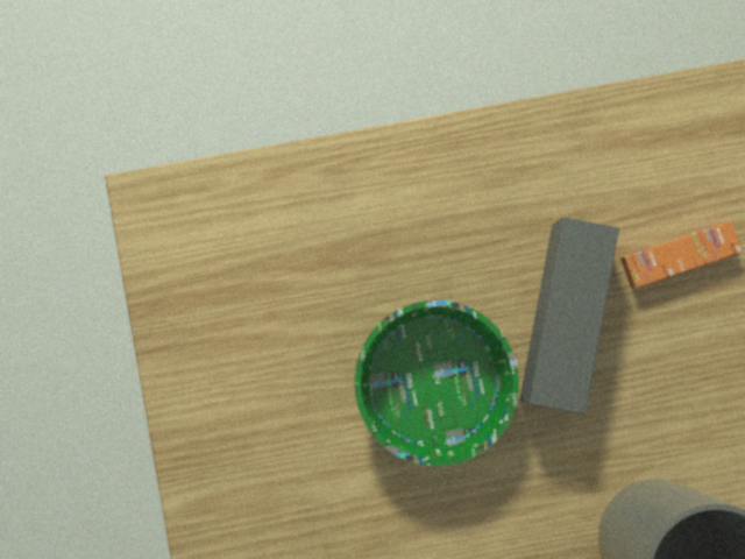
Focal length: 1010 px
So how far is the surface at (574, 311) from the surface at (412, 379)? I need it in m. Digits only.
0.133

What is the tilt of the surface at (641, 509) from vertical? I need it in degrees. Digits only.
1

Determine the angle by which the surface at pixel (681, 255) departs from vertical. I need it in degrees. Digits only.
90

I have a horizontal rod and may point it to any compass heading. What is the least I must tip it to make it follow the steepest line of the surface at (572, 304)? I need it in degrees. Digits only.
0

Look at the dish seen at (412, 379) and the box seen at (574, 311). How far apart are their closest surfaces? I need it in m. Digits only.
0.008

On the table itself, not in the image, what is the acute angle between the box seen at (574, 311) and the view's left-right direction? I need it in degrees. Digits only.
79

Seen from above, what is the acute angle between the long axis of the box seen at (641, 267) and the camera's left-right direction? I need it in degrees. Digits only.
19

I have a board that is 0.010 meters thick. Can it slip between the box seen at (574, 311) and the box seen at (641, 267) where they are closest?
Yes.

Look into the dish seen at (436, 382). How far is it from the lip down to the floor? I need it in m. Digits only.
0.037

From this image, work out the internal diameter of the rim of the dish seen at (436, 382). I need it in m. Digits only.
0.111

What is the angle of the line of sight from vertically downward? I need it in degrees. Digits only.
4

